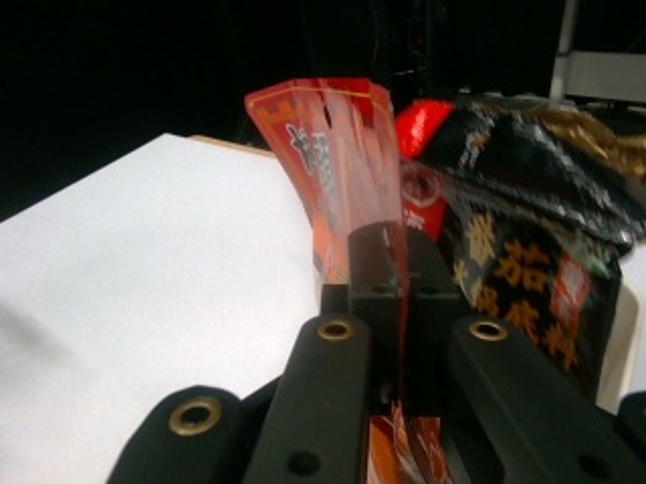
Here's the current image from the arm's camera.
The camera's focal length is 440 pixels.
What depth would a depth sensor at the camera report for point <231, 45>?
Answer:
Roughly 61.3 inches.
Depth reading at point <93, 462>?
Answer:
Roughly 12.6 inches.
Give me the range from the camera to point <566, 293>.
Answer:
6.2 inches or so.
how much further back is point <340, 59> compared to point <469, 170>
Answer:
Approximately 54.8 inches.
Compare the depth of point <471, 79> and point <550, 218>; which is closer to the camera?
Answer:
Point <550, 218>.
